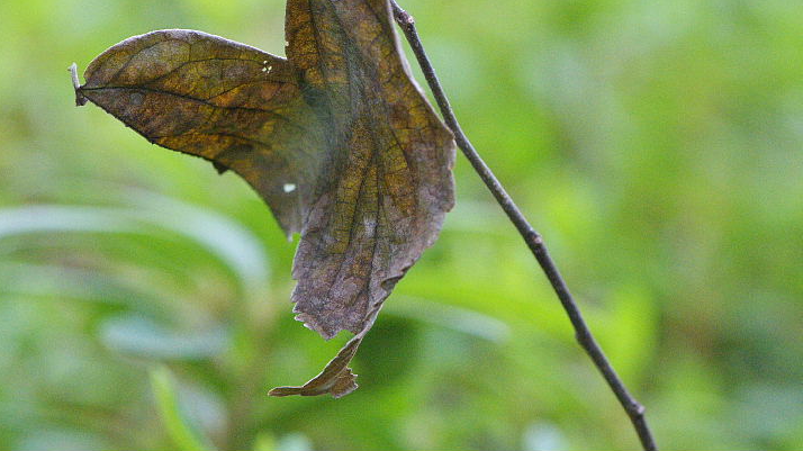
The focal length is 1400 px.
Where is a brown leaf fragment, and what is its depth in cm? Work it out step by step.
Position in the image: (306, 140)
Opposite edges: (198, 32), (400, 274)
Apparent span = sqrt((400 - 198)^2 + (274 - 32)^2) = 315 px
Physical span ≈ 4.8 cm
Depth = focal length * physical span / apparent span = 1400 * 4.8 / 315 = 21.3 cm
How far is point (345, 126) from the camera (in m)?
0.215
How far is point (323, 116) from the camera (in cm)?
22.1
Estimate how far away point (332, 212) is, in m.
0.219
